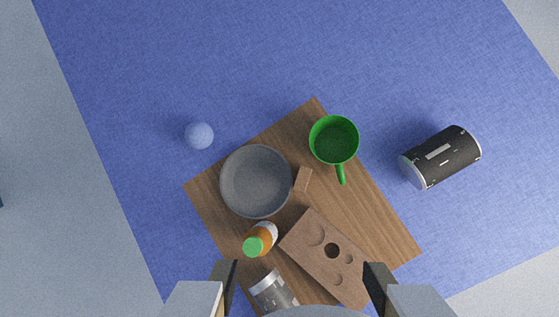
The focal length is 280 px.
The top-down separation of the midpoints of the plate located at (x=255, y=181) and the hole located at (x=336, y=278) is 23.2cm.
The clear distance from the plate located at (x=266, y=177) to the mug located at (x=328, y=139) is 5.4cm.
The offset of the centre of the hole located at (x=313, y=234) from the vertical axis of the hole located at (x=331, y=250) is 4.4cm.
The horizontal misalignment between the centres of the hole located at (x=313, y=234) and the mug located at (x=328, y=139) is 17.3cm.
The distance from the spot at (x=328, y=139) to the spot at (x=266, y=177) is 14.6cm.
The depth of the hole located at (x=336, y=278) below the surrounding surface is 0.3cm.
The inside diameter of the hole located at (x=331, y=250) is 2.9cm.
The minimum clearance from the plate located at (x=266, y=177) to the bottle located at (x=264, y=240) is 0.5cm.
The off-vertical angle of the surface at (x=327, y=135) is 90°.
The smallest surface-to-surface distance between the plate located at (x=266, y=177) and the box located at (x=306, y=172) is 0.6cm.
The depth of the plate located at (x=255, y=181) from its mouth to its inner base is 1.5cm.
